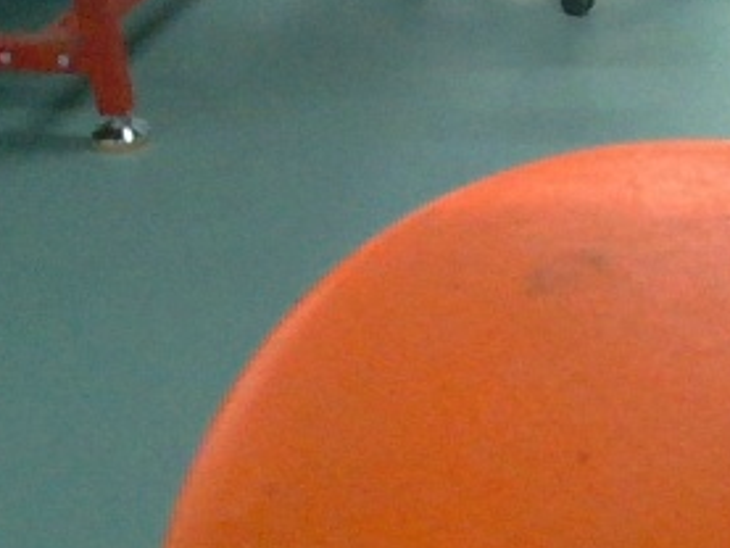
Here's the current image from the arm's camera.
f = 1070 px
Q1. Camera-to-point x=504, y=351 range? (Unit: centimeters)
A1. 7.8 cm

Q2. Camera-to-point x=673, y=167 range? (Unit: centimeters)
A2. 9.1 cm

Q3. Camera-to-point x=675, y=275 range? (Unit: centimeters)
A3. 8.0 cm

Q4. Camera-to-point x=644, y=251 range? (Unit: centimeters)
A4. 8.3 cm

